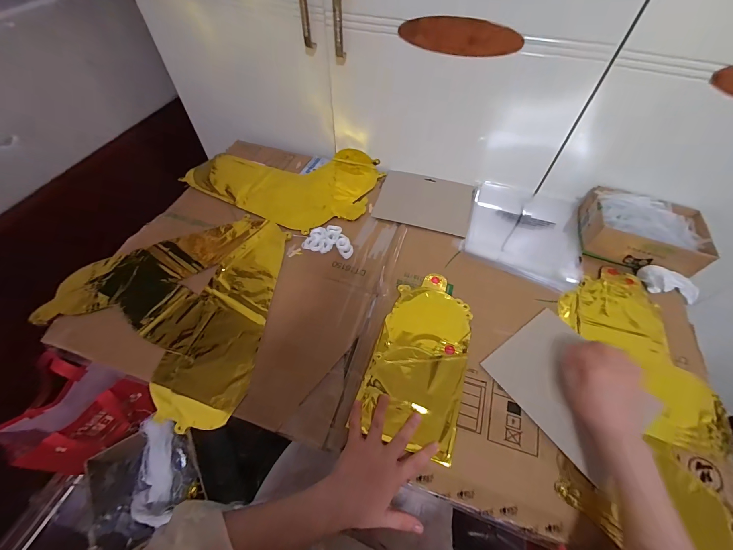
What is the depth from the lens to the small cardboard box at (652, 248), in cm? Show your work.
Opposite edges: (577, 219), (717, 252)
True size across the view ≈ 26.2 cm
Size in pixels = √((717 − 577)² + (252 − 219)²) = 144 px
Focal length ≈ 310 px
Depth = focal length × true size / size in pixels = 310 × 26.2 / 144 = 56.4 cm
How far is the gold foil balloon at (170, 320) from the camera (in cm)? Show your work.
Opposite edges: (29, 320), (266, 320)
True size across the view ≈ 40.2 cm
Size in pixels = 266 − 29 = 237 px
Depth = focal length × true size / size in pixels = 310 × 40.2 / 237 = 52.6 cm
